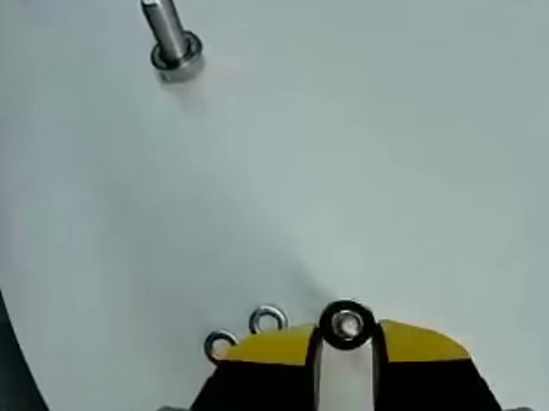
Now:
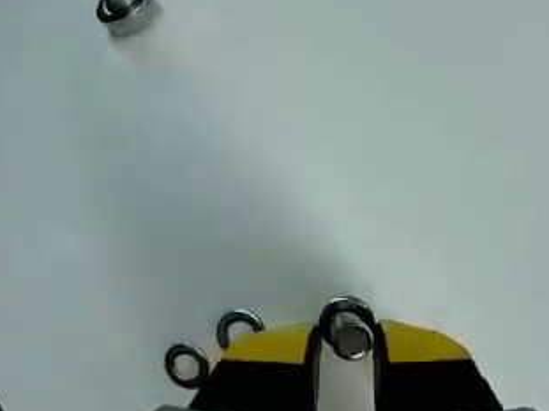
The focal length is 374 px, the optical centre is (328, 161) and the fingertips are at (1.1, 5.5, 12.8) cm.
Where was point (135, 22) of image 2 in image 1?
[184, 71]
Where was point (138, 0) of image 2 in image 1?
[188, 54]
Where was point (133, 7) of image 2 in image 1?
[184, 60]
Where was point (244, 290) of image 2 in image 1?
[266, 294]
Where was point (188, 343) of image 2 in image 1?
[223, 330]
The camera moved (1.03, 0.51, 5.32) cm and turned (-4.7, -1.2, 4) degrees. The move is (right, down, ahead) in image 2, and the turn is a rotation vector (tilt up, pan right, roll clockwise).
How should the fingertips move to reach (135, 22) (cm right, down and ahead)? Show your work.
Same point in image 1: (184, 71)
Lens distortion: too large to triangulate
Estimated depth ~ 17.9 cm
Right of the camera ~ -10.9 cm
Down from the camera ~ -7.9 cm
From the fingertips = (right, down, depth) - fingertips = (-10.9, -7.9, 17.9) - (1.1, 5.5, 12.8) = (-12.0, -13.4, 5.1) cm
Would closing now pinch that exact spot? no
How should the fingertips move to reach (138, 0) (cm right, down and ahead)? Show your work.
Same point in image 1: (188, 54)
Lens distortion: too large to triangulate
Estimated depth ~ 17.5 cm
Right of the camera ~ -10.6 cm
Down from the camera ~ -9.0 cm
From the fingertips = (right, down, depth) - fingertips = (-10.6, -9.0, 17.5) - (1.1, 5.5, 12.8) = (-11.7, -14.5, 4.7) cm
Would closing now pinch that exact spot? no
